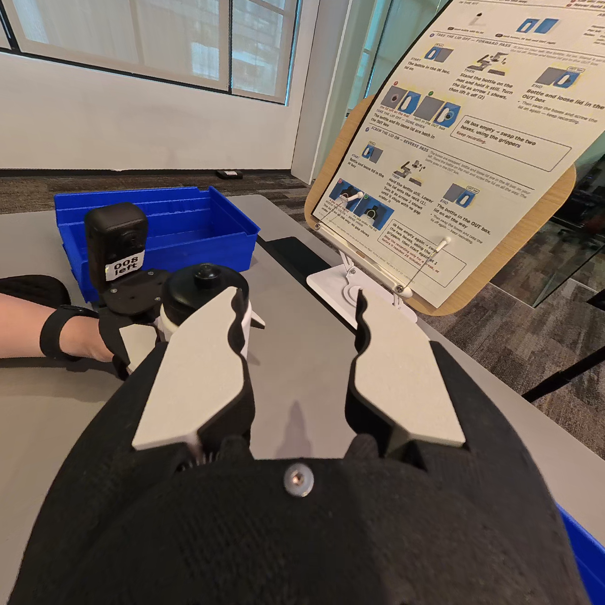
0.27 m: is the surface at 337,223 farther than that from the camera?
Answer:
Yep.
